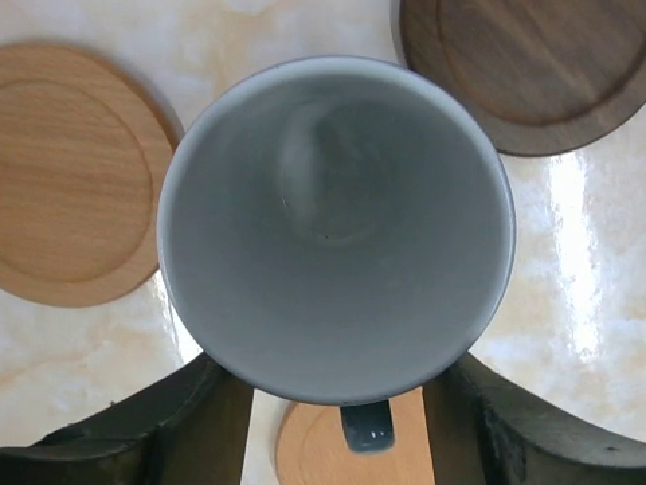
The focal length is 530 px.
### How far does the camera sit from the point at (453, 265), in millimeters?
About 119 millimeters.

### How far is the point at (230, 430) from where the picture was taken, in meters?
It's roughly 0.114 meters from the lens.

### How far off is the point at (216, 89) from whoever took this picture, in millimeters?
Roughly 179 millimeters.

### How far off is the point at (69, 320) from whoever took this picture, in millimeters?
200 millimeters, roughly.

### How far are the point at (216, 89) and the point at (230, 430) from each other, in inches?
Looks like 4.5 inches.

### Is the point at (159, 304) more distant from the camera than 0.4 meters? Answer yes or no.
no

